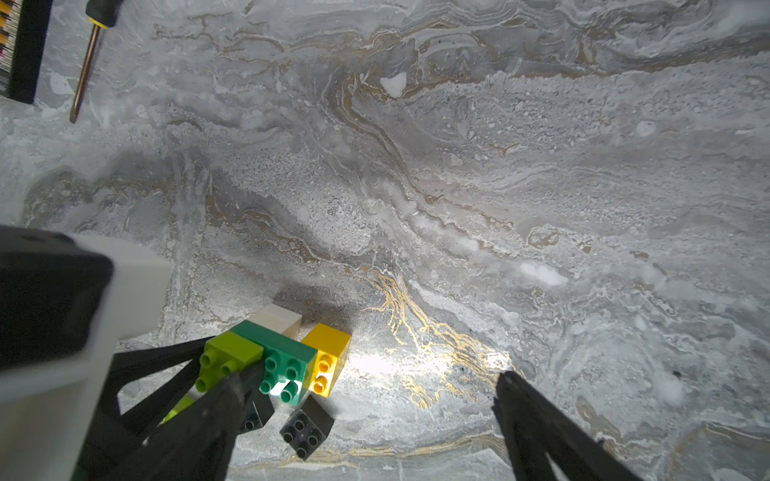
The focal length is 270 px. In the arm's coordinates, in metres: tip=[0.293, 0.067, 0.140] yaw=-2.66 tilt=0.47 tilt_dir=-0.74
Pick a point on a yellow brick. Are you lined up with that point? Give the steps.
Yellow brick: pixel (325, 338)
Where the gripper would land: (401, 296)
Gap right in the image ≈ -0.060 m
Gap up in the image ≈ -0.031 m
Image right, in the arm's axes = (cos(yaw), sin(yaw)) = (cos(-2.66), sin(-2.66)) = (-0.886, -0.463)
Image up, in the arm's axes = (-sin(yaw), cos(yaw)) = (0.463, -0.886)
Move = gap right · image right + gap up · image up = -0.060 · (-0.886, -0.463) + (-0.031) · (0.463, -0.886) = (0.039, 0.055) m
Goal = tip + move = (0.293, 0.067) + (0.039, 0.055) = (0.332, 0.122) m
Distance to move = √(0.039² + 0.055²) = 0.067 m
Lined up (within 0.02 m)? 0.067 ≥ 0.02, so no
